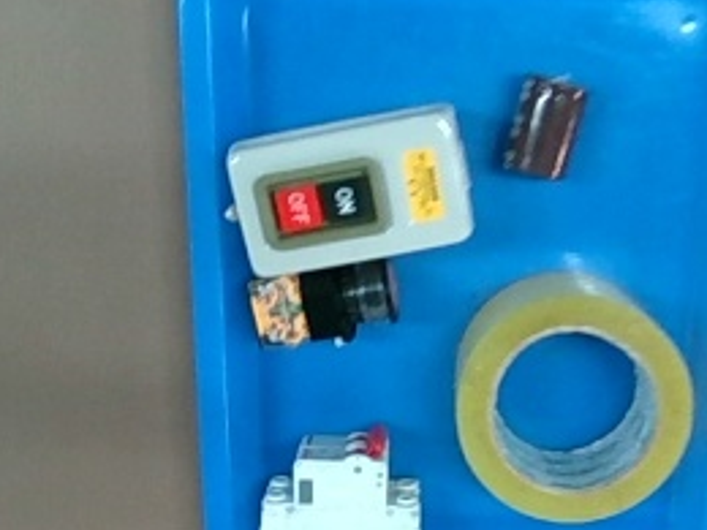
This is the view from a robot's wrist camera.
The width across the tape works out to 11 centimeters.
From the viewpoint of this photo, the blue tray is 47 centimeters away.
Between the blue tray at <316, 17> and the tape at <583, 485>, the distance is 25 centimeters.
